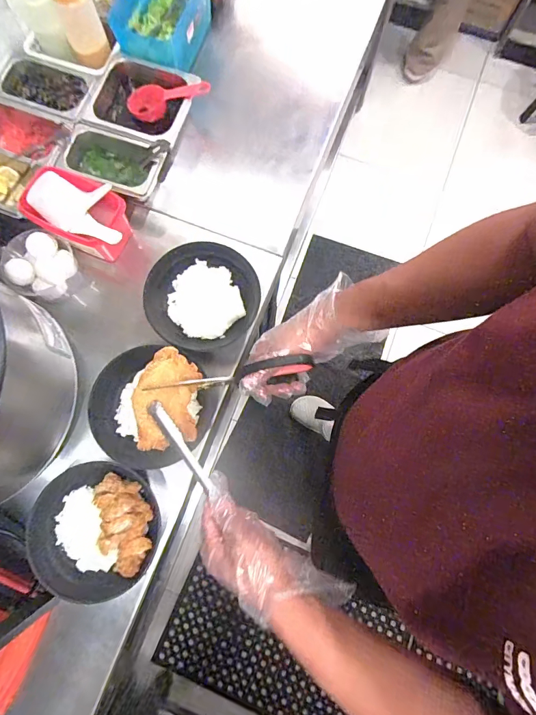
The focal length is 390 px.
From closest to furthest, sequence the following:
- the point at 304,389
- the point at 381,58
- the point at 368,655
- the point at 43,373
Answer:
the point at 368,655 < the point at 304,389 < the point at 43,373 < the point at 381,58

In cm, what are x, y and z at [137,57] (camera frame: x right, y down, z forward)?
(-24.7, -57.0, 74.6)

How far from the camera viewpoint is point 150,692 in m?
1.15

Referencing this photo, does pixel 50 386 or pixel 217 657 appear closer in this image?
pixel 50 386

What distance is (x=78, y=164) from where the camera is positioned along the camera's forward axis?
0.74 m

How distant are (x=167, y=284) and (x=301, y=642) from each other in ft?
1.75

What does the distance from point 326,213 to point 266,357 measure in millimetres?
2110

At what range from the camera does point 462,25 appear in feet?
6.71

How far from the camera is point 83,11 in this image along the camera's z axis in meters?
0.69

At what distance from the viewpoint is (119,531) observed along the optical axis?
1.822 feet

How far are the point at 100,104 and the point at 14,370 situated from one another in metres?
0.51

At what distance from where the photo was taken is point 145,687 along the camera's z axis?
115.9 centimetres

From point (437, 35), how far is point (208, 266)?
232.5cm

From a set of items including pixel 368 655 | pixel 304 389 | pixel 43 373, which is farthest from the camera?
pixel 43 373

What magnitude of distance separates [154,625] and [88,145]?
4.523 ft

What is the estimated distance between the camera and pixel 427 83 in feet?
6.50

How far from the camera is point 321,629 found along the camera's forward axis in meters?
0.36

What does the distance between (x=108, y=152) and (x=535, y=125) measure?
2.04m

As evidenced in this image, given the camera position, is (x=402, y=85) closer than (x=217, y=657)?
No

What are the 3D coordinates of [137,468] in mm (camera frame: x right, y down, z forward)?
(-199, 169, 599)

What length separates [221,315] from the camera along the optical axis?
66.1cm

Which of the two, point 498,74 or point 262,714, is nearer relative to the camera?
point 262,714

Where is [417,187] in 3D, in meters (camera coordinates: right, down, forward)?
(0.845, -0.961, 2.222)
